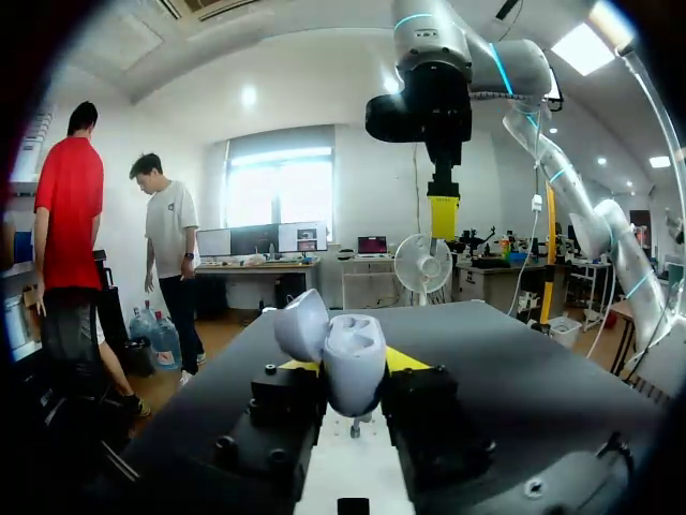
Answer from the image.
In this picture, how far from the camera is the case at [353, 359], in m? Answer in a sentence.
It's about 0.08m away.
is point [342, 184] nearer to camera compared to point [197, 388]
Reply YES or NO.
NO.
Under 1m from the camera, point [315, 172]? Reply YES or NO.
NO.
Which one is more in the foreground, point [336, 297] or point [264, 78]? Answer in a sentence.
That's point [264, 78].
What's the distance from my viewpoint to point [218, 128], in m? Tell me briefly.
2.24m from the camera.
What depth would a depth sensor at the camera report for point [181, 163], in m? Tell me briefly.
Estimated at 2.08m.
